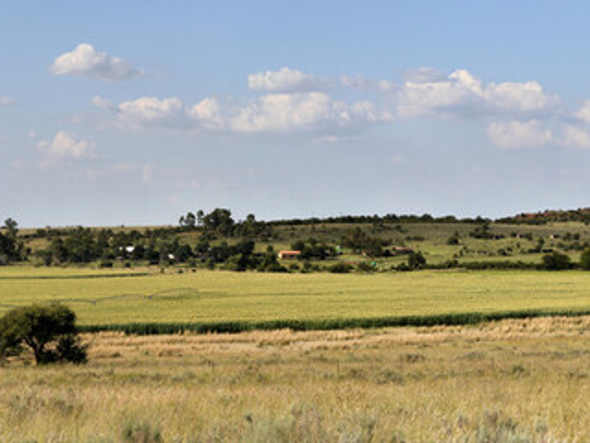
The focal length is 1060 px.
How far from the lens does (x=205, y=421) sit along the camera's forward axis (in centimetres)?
825

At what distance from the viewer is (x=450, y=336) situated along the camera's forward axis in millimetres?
54544

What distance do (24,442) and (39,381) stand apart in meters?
19.0

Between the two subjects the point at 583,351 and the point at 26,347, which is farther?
the point at 26,347

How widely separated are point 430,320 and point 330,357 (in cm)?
3175

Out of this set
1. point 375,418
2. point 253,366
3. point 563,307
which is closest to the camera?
point 375,418

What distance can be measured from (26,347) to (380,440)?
1734 inches

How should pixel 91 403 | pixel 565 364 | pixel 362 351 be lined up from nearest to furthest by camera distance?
1. pixel 91 403
2. pixel 565 364
3. pixel 362 351

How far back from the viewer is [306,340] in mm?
56793

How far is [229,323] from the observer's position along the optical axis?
67.6 metres

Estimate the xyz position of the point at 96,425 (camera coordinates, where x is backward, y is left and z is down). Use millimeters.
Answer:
(-7877, 1487, 1529)

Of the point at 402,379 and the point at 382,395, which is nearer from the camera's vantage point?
the point at 382,395

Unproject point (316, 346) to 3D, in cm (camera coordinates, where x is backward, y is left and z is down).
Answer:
(-5080, -101, 599)

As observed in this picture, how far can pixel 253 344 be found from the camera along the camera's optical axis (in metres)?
54.7

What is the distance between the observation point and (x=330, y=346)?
50354 millimetres

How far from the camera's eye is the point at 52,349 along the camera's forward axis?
1901 inches

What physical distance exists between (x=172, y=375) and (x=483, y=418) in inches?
690

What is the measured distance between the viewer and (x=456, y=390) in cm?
1431

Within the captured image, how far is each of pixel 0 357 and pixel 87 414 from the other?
129 ft

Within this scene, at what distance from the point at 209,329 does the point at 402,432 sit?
5986cm

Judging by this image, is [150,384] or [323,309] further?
[323,309]

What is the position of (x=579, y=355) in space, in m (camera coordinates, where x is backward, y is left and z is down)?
(-33.09, -8.84, 4.16)

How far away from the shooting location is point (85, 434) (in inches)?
277
